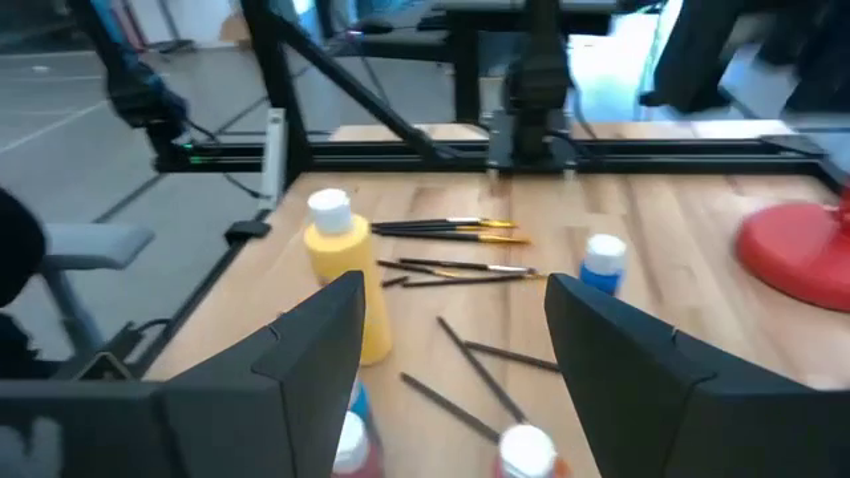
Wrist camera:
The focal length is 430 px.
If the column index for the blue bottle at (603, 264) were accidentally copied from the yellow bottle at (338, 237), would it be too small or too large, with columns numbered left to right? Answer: too small
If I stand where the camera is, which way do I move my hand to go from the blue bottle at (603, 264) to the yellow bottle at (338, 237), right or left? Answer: left
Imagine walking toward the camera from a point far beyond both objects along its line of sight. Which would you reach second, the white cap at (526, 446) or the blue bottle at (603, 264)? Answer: the white cap
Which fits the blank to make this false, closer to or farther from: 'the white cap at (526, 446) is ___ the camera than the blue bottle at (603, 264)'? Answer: farther from
